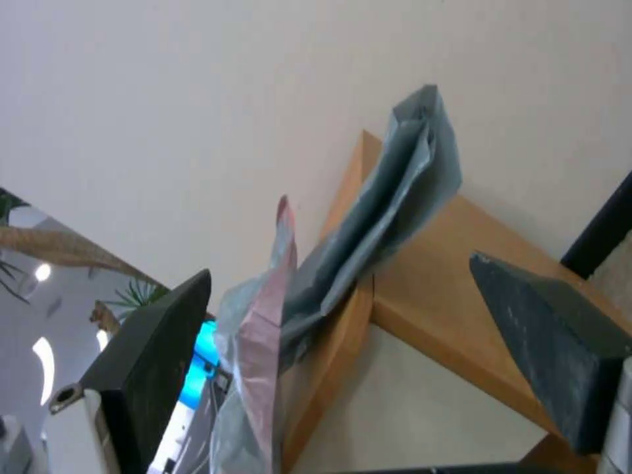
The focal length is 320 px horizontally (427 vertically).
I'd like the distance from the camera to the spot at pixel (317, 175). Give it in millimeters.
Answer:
About 575 millimeters from the camera.
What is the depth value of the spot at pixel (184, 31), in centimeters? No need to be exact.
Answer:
52 centimeters from the camera.
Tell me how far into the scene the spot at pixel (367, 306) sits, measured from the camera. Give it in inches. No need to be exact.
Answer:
The depth is 9 inches.
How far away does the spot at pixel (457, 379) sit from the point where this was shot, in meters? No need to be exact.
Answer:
I'd say 0.24 meters.
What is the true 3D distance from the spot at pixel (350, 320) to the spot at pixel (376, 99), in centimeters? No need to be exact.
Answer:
38 centimeters or so.
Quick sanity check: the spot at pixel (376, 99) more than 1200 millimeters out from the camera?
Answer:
no
